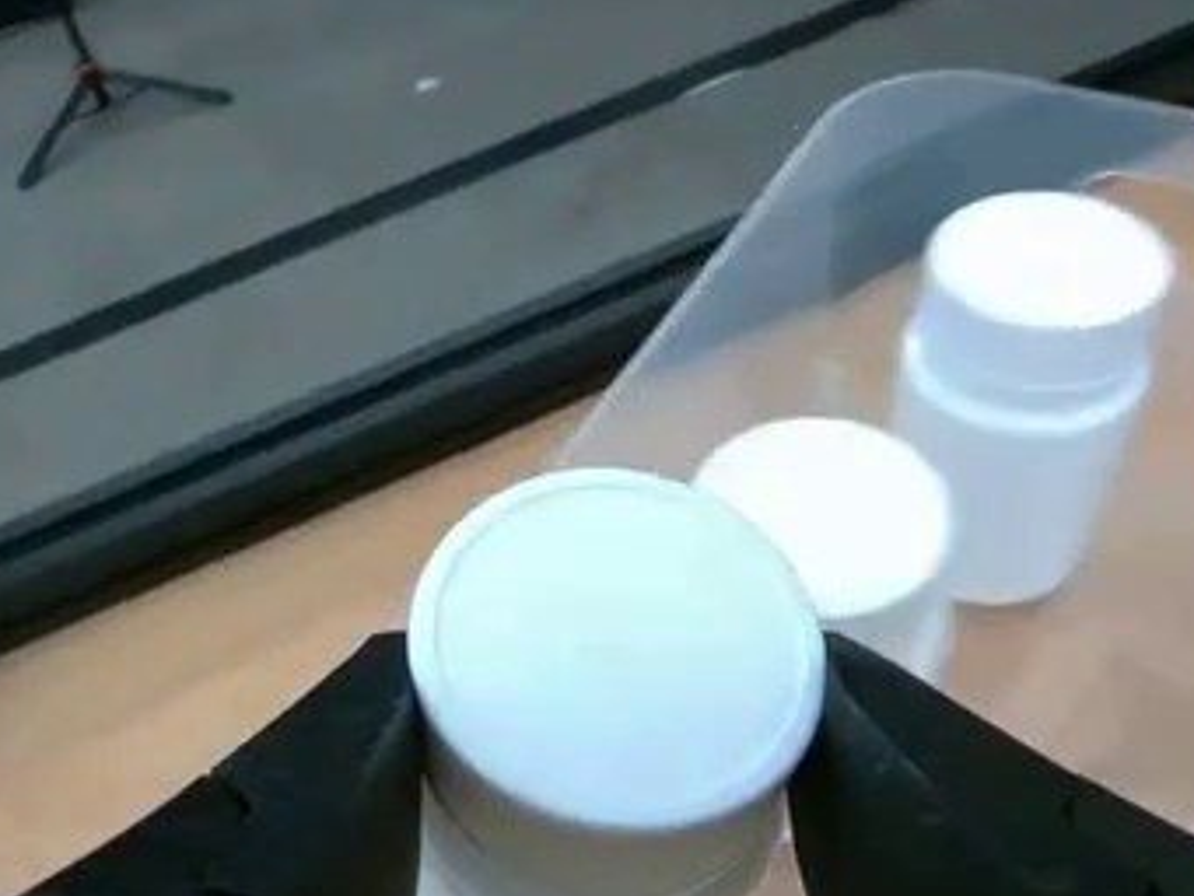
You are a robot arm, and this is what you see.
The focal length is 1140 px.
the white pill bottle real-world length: 3.0 in.
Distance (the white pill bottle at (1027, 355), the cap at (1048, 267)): 0.6 in.
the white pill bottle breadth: 1.5 in.
